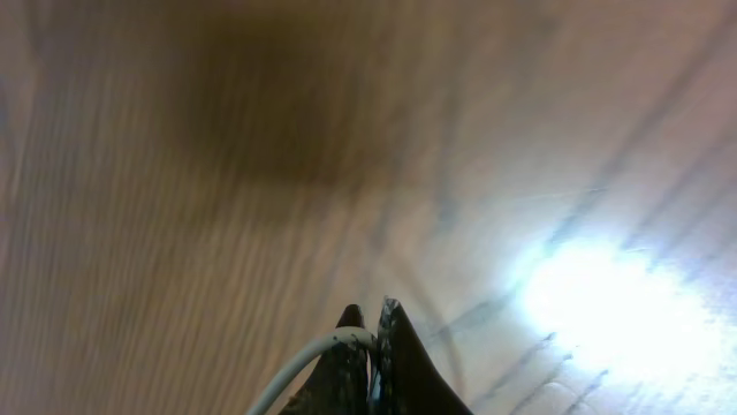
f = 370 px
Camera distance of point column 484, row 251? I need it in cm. About 14.6 centimeters
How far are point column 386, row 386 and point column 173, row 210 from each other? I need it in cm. About 13.0 centimeters
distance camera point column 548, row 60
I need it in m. About 0.129 meters
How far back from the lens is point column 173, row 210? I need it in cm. About 15.9 centimeters
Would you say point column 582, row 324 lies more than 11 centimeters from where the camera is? Yes
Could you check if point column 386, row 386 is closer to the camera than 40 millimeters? No
